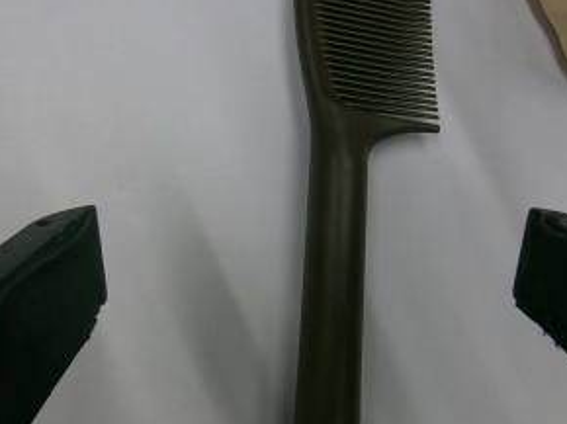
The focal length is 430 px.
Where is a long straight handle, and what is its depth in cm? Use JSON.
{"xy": [327, 411], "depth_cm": 11.8}
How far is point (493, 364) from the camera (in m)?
0.141
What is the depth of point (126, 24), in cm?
14.6
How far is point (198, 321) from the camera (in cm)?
13.4
